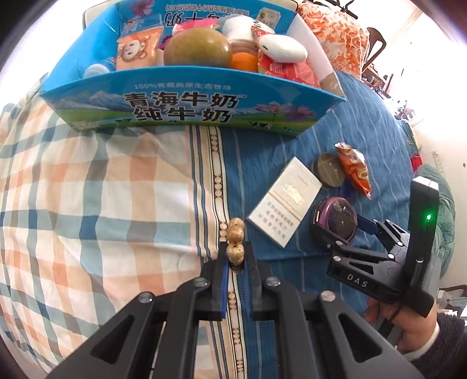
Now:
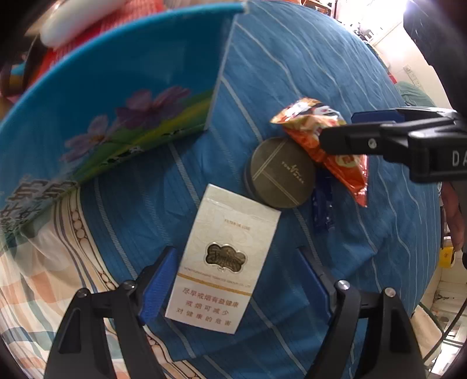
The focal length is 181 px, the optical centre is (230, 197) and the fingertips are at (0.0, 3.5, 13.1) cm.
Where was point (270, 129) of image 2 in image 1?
[326, 151]
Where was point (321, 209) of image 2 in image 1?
[342, 196]
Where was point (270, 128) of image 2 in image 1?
[326, 150]
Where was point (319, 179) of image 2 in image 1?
[345, 182]
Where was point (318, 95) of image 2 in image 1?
[353, 144]
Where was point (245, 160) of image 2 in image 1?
[312, 159]
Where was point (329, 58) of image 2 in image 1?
[366, 126]
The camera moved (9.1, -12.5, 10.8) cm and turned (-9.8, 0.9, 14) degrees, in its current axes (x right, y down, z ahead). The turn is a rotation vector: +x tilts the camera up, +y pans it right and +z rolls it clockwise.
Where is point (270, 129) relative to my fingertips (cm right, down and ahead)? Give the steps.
Same point in image 1: (326, 151)
Lens distortion: too large to triangulate
Depth by eye ≈ 14.3 cm
Right of the camera ≈ 3.4 cm
Down from the camera ≈ -5.8 cm
Offset = (right, down, depth) - fingertips = (3.4, -5.8, 14.3) - (0.0, 3.5, 13.1) = (3.4, -9.3, 1.2) cm
If I closed now, would that point be between the fingertips? no
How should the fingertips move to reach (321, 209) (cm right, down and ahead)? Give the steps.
Same point in image 1: (342, 196)
Lens distortion: too large to triangulate
Depth by eye ≈ 13.8 cm
Right of the camera ≈ 7.6 cm
Down from the camera ≈ 1.0 cm
Offset = (right, down, depth) - fingertips = (7.6, 1.0, 13.8) - (0.0, 3.5, 13.1) = (7.6, -2.5, 0.7) cm
If I closed now, would that point be between the fingertips? no
